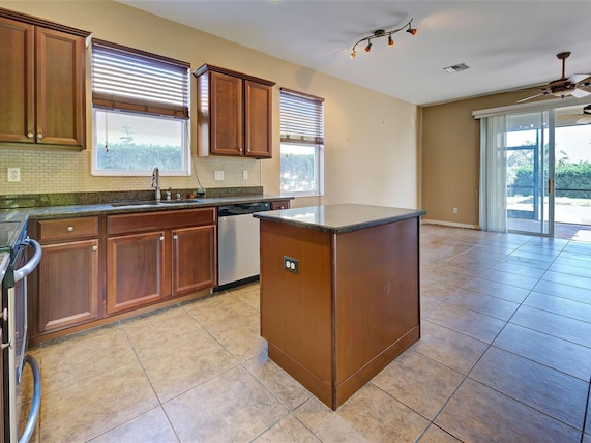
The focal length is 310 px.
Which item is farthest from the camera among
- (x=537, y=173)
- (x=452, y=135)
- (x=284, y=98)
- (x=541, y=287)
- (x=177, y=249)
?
(x=452, y=135)

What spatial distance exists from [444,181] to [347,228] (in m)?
6.55

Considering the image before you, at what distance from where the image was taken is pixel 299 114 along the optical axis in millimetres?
4605

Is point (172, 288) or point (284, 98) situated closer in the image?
point (172, 288)

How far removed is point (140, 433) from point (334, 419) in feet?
3.05

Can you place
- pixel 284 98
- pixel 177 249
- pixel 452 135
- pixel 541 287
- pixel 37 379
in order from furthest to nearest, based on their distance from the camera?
pixel 452 135 → pixel 284 98 → pixel 541 287 → pixel 177 249 → pixel 37 379

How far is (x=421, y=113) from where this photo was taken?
742 centimetres

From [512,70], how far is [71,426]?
6.73m

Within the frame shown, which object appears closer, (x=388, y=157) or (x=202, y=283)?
(x=202, y=283)

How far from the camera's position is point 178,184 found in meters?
3.34

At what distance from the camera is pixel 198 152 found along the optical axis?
135 inches

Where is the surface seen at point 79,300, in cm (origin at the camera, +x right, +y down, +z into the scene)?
(-162, 59, 228)

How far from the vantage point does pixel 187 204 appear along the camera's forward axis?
9.10 ft

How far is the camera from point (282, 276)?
1.89m

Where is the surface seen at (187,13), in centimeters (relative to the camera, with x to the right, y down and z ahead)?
(-109, -210, 310)

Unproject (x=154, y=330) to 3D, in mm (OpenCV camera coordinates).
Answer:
(-1111, 860, 2410)

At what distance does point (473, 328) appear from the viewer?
246cm

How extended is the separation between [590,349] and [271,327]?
7.11 ft

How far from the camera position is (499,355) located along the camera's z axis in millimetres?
2093

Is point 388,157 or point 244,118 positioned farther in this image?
point 388,157

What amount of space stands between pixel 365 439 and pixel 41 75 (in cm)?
311

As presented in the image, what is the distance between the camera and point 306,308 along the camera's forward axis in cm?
174

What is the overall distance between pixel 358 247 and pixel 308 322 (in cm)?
50
